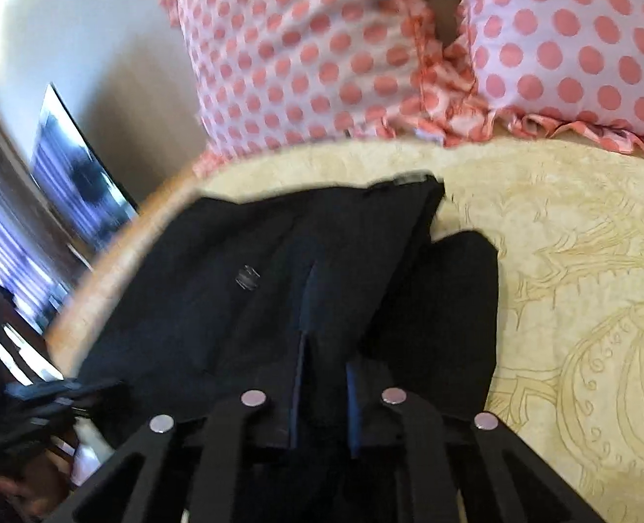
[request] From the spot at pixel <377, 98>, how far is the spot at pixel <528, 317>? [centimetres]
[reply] 28.9 centimetres
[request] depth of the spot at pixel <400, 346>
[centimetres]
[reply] 12.5 centimetres
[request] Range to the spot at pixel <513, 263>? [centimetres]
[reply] 15.2 centimetres
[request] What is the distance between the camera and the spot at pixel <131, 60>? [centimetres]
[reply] 55.3 centimetres
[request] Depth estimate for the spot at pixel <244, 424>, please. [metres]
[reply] 0.065 metres
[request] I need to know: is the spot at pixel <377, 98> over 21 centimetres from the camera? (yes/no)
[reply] yes
